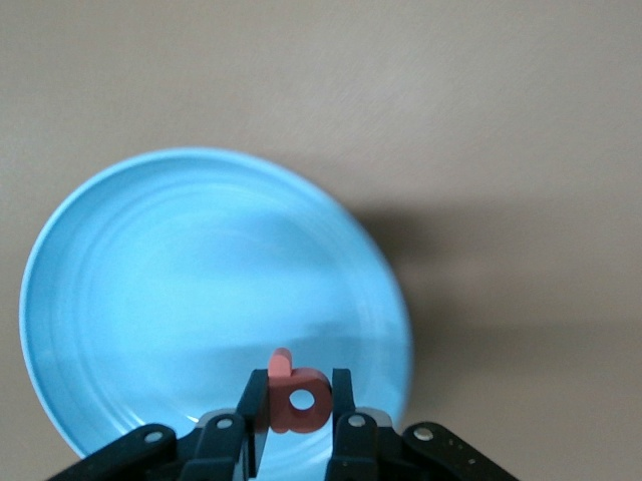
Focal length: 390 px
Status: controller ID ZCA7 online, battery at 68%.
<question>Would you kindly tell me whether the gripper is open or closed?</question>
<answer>The gripper is closed on a small object held between its fingers.</answer>
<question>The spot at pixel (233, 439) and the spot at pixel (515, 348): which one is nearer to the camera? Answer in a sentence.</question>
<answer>The spot at pixel (233, 439) sits closer.</answer>
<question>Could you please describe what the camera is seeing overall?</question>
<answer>A round, light blue plate rests on a plain beige surface, with a soft shadow falling to its right. In front of it, a black two-fingered gripper holds a small reddish-pink piece with a round hole through it.</answer>
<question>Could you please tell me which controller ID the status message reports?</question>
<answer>The controller ID reported is ZCA7.</answer>
